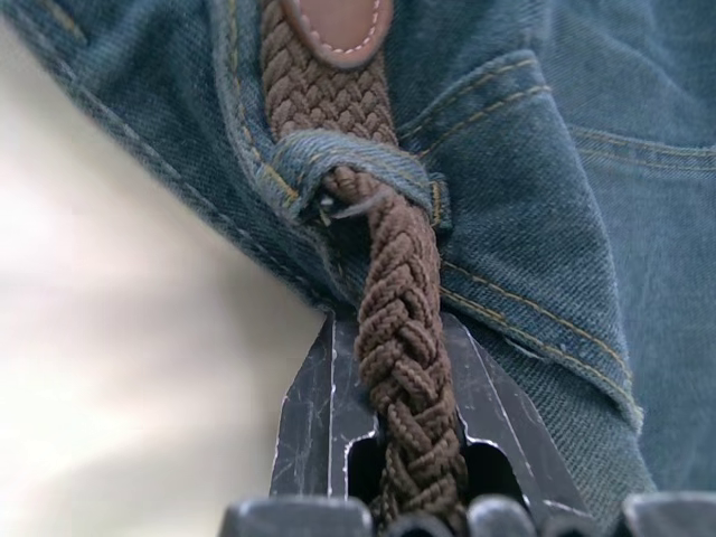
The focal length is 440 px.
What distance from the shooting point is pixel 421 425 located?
0.191 feet

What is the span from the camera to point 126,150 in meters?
0.087

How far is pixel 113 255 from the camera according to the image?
3.39 inches

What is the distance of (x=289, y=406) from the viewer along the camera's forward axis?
6.1 cm

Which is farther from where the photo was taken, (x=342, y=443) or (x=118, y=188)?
(x=118, y=188)

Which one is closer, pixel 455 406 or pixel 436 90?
pixel 455 406

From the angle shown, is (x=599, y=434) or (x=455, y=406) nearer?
(x=455, y=406)

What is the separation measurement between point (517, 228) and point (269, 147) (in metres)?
0.053

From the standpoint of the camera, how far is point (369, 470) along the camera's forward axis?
58 mm

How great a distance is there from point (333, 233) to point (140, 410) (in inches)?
2.13

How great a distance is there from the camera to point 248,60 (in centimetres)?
7.4

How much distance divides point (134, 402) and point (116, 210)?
38 millimetres

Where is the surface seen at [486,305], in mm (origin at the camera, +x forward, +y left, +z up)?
(93, -26, -8)

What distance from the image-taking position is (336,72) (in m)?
0.081

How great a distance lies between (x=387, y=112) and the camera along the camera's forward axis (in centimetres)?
8.5

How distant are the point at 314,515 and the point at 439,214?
0.203 ft

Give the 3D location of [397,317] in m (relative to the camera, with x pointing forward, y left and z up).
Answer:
(0.063, -0.005, -0.007)

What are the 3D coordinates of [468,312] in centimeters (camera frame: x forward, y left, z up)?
(9.2, -2.2, -1.0)

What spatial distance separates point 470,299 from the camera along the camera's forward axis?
0.094 m

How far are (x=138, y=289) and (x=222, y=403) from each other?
29 mm

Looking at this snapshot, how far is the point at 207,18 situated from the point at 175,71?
0.035 feet
